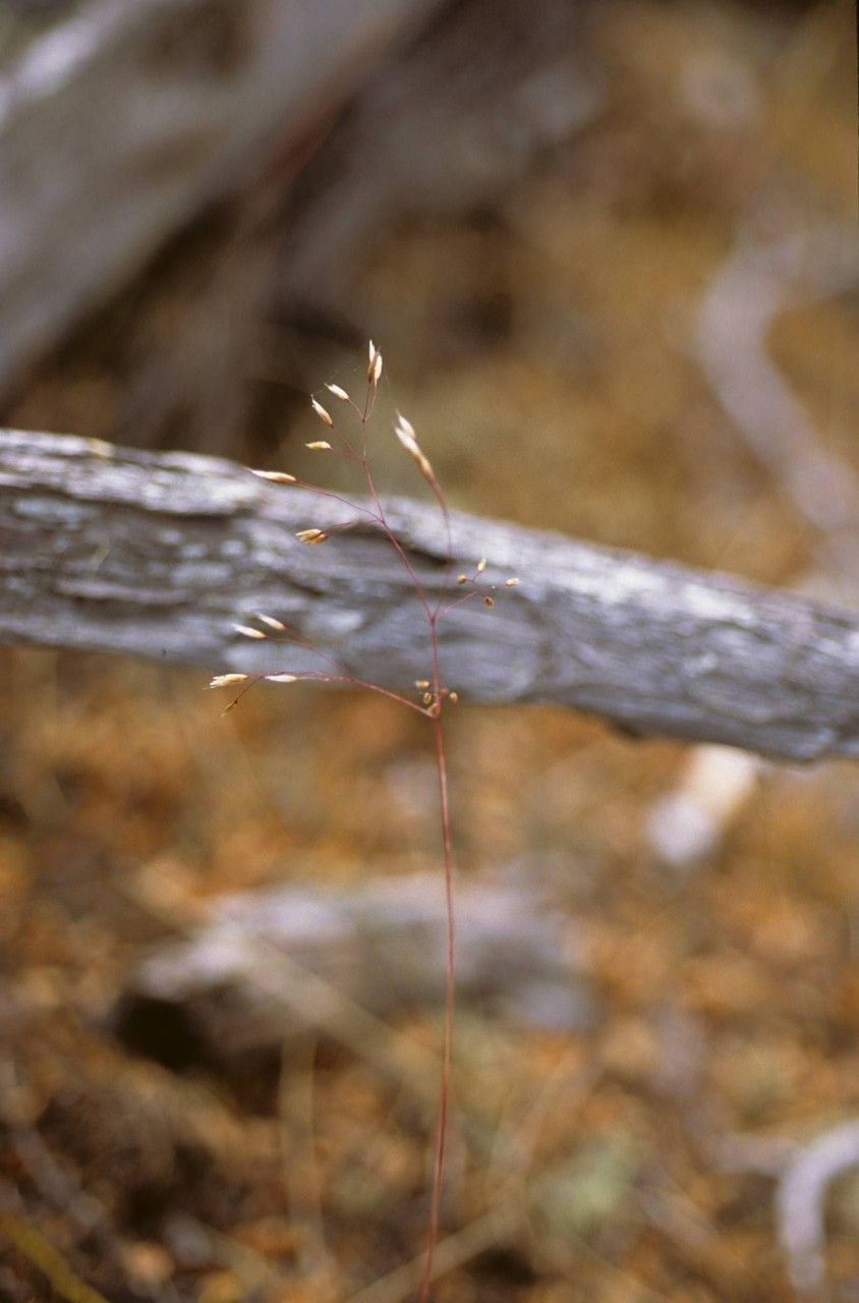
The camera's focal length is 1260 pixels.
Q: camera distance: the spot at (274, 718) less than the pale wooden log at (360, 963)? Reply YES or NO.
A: NO.
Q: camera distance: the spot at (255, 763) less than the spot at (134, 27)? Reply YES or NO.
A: NO.
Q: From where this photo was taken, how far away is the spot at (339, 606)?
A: Around 0.262 m.
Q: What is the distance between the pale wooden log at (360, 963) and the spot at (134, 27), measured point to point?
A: Around 0.280 m.
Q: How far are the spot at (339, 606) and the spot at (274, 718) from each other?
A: Around 0.204 m.
